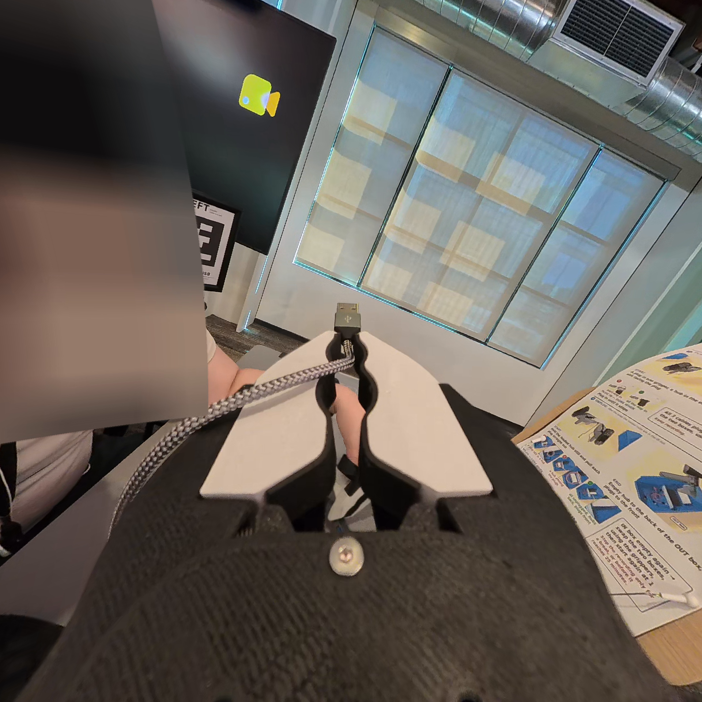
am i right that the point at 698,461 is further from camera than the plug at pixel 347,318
Yes.

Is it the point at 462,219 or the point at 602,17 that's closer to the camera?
The point at 602,17.

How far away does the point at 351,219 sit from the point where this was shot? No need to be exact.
Around 9 feet.

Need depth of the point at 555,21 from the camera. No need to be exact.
Around 6 feet.

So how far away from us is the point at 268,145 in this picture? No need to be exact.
Around 5 feet.

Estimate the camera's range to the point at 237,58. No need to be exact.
Around 4 feet.

